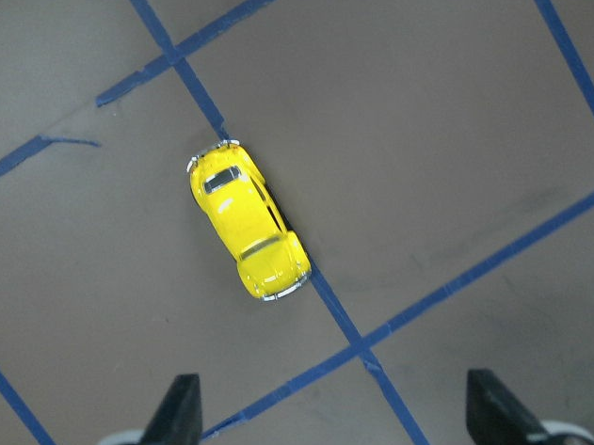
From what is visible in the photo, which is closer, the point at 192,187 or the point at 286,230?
the point at 192,187

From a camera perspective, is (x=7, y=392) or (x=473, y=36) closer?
(x=473, y=36)

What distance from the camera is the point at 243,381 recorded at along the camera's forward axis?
1.086ft

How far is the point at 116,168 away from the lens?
31.0 cm

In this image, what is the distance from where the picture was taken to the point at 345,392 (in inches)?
13.17

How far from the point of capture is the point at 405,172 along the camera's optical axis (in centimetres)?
31.6

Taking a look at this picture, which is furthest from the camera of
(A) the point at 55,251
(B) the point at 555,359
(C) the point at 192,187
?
(B) the point at 555,359

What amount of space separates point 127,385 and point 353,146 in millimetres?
244

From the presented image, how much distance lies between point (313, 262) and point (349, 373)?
3.58 inches

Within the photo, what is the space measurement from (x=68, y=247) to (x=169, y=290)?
0.256ft

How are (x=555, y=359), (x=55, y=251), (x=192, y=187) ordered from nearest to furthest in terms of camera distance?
(x=192, y=187)
(x=55, y=251)
(x=555, y=359)

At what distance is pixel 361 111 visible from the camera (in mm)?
310

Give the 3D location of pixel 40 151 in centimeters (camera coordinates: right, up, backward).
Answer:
(-18.0, 4.9, -30.6)

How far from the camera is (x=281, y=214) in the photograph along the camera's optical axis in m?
0.318

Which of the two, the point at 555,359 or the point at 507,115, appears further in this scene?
the point at 555,359

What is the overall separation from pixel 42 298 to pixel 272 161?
195 mm

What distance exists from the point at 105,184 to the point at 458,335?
28.2cm

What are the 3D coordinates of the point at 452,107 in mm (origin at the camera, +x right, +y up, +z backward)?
(110, 82, -311)

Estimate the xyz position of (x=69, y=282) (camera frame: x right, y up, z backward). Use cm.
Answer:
(-16.5, -4.4, -31.8)

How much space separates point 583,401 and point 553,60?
26.2cm

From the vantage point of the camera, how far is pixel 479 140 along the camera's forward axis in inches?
12.39

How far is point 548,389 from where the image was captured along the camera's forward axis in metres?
0.340

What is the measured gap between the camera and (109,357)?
1.067ft
